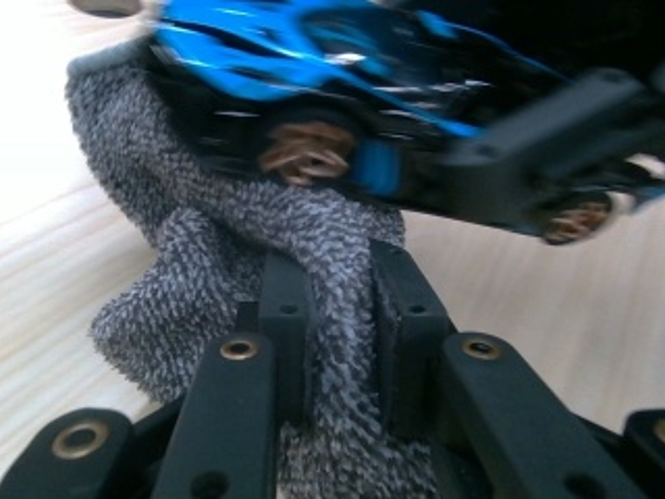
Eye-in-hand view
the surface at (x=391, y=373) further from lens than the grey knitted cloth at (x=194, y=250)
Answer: No.
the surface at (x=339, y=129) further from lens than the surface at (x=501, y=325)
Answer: No.
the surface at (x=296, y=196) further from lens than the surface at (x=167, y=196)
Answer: No.
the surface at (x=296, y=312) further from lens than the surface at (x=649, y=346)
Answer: No.
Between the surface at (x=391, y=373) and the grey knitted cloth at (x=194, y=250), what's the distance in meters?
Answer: About 0.053 metres.
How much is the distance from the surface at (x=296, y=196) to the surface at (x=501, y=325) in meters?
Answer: About 0.157 metres.
